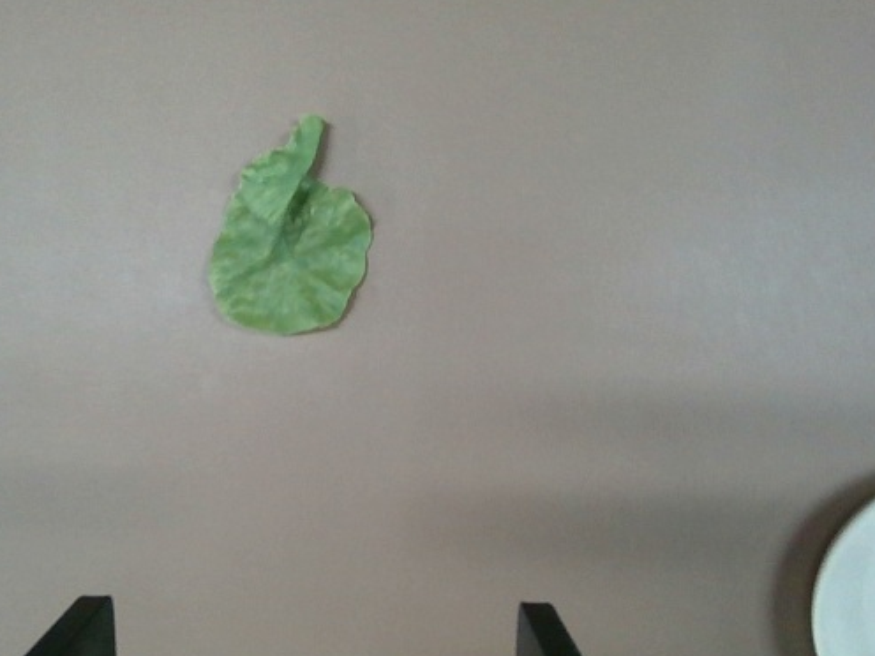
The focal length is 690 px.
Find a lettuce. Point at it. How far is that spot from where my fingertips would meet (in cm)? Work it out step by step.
Where the fingertips would meet: at (317, 636), depth ≈ 16.4 cm
Lettuce: at (291, 247), depth ≈ 46.3 cm
Ahead = object depth - fingertip depth = 46.3 - 16.4 = 29.9 cm
Right of the fingertips ≈ -3.6 cm
Down from the fingertips ≈ -15.0 cm
Total distance = √(ahead² + right² + down²) = √(29.9² + (-3.6)² + (-15.0)²) = 33.6 cm
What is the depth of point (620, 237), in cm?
45.1
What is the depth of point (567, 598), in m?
0.47
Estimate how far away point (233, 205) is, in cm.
46.5
